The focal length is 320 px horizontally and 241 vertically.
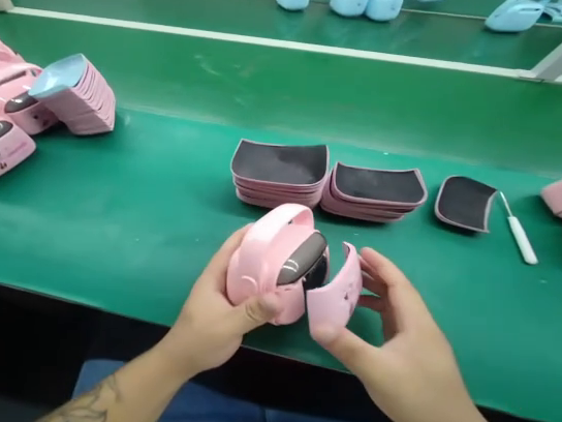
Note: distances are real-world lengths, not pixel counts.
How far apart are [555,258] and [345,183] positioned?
0.284 m

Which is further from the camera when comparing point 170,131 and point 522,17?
point 522,17

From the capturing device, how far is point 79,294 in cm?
33.4

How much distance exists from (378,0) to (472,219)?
81.6cm

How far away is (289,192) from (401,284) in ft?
0.503

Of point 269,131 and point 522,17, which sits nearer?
point 269,131

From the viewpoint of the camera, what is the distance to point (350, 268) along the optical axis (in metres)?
0.293

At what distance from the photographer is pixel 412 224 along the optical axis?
0.465 metres

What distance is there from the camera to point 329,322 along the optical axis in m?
0.260

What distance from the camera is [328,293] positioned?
0.855 ft

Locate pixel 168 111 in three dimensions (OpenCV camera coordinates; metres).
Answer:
(-0.196, -0.230, 0.517)

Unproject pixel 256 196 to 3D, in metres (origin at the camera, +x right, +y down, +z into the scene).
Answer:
(-0.031, -0.024, 0.390)

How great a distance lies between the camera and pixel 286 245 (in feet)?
0.961

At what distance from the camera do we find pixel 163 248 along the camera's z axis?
14.59 inches

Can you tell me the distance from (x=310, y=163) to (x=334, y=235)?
0.420ft

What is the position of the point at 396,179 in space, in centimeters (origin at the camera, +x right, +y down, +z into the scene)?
(14.2, -5.7, 44.4)

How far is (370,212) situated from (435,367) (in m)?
0.201

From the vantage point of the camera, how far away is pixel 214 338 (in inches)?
10.50

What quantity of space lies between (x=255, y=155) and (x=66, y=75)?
1.004 feet

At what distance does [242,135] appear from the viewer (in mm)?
509
